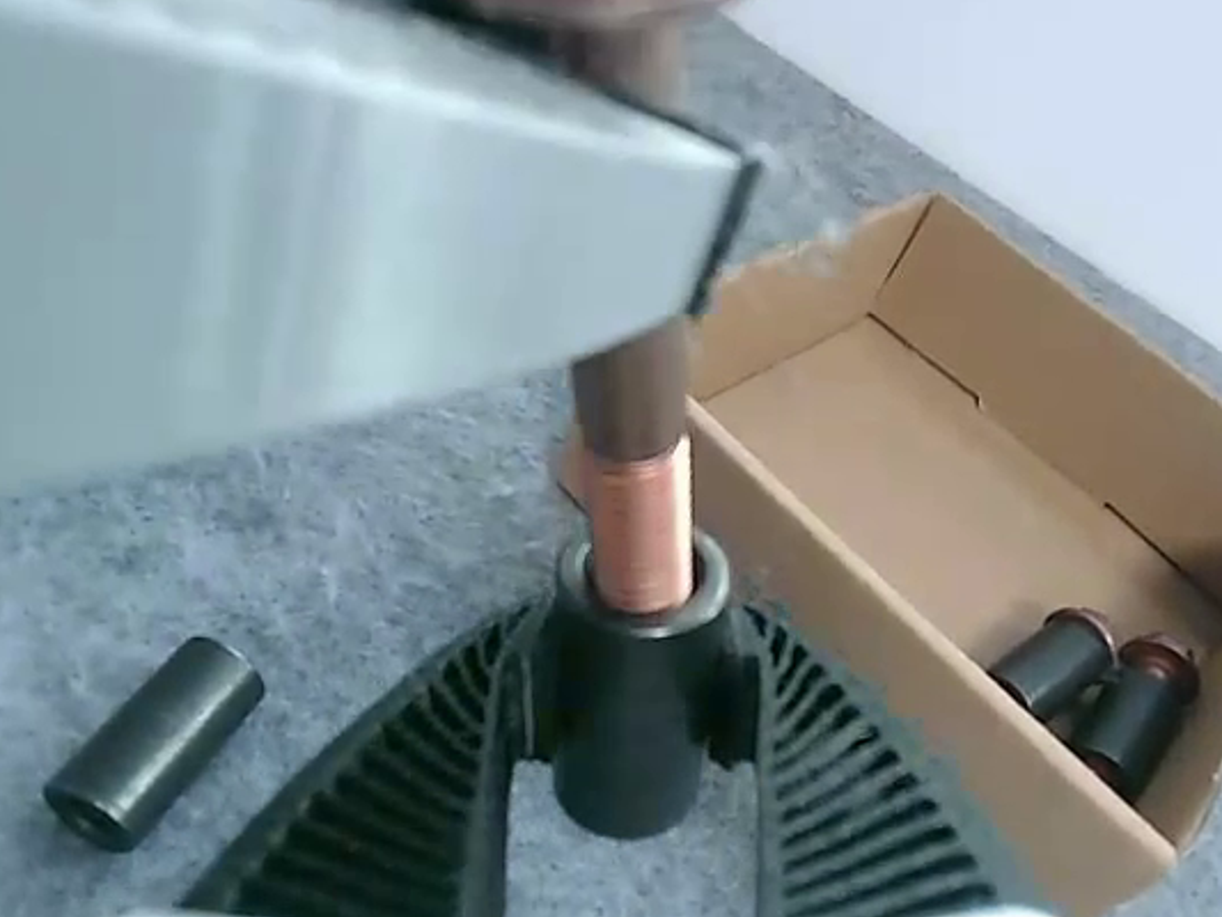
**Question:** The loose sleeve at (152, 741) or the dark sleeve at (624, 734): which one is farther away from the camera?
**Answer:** The loose sleeve

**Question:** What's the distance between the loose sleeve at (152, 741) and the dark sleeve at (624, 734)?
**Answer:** 0.107 m

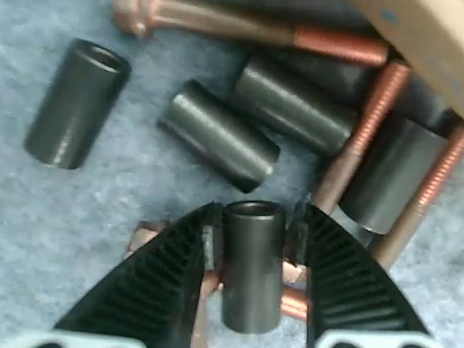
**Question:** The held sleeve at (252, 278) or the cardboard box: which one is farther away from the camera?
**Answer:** The held sleeve

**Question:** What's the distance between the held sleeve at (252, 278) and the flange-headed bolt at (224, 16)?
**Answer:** 0.071 m

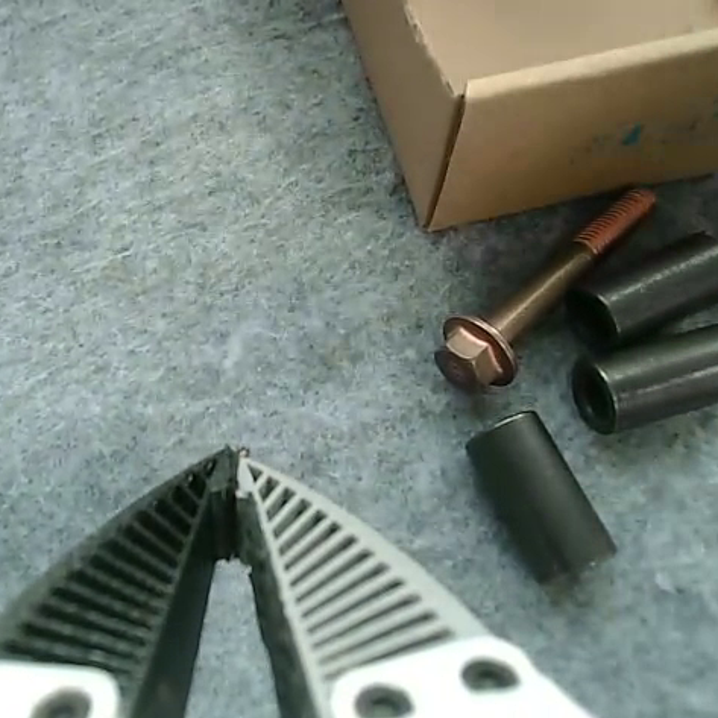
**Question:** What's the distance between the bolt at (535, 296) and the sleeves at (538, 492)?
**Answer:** 0.048 m

